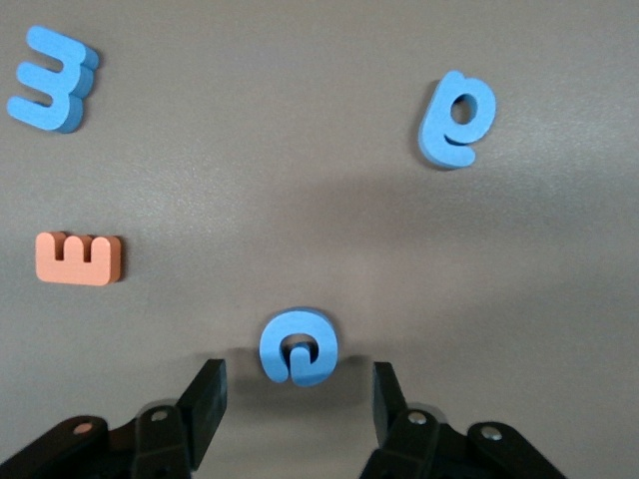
Seen from the camera, the point at 19,444 lies at a depth of 0.172 metres.
The vector from the point at 198,126 to the point at 235,261 has a length of 0.057 metres.
The point at 235,261 has a depth from the camera of 0.161 metres.
From the lens, the point at 198,126 is about 0.156 metres away.
Straight-line distance, the point at 370,239 to the point at 134,399: 0.125 metres.
